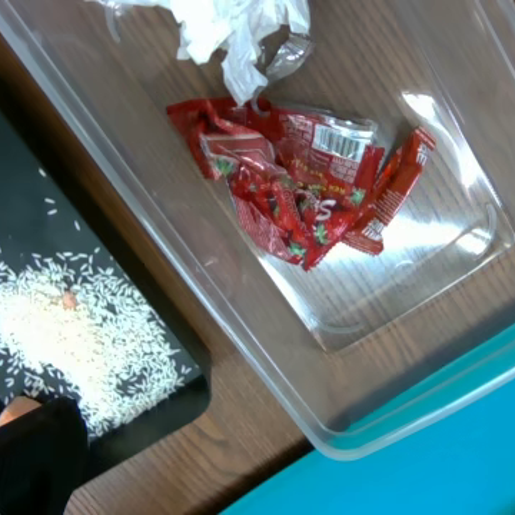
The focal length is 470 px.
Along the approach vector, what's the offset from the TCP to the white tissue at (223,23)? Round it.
20 centimetres

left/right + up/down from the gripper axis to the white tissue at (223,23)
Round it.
4 centimetres to the left / 8 centimetres up

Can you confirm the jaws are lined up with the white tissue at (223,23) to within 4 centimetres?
Nope

